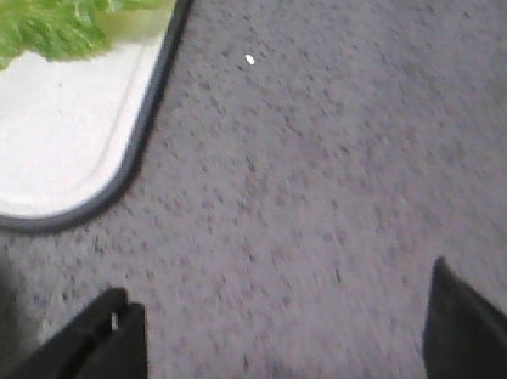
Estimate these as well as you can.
hmm, the lettuce located at (29, 1)... left of my hand or right? Reply in plain English.
Left, as far as I can tell.
What is the remaining forward travel for the fingers to reach the lettuce located at (29, 1)? A rough figure will do. Reply in plain English.
Still 0.26 metres.
Should the arm shift up or down, in the image from its camera, to be aimed at the lettuce located at (29, 1)? Reply in plain English.
Up.
